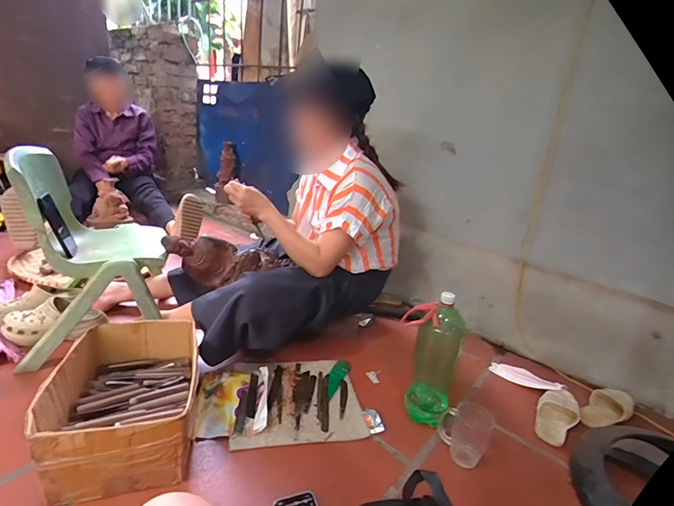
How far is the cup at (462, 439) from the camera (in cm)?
80.3
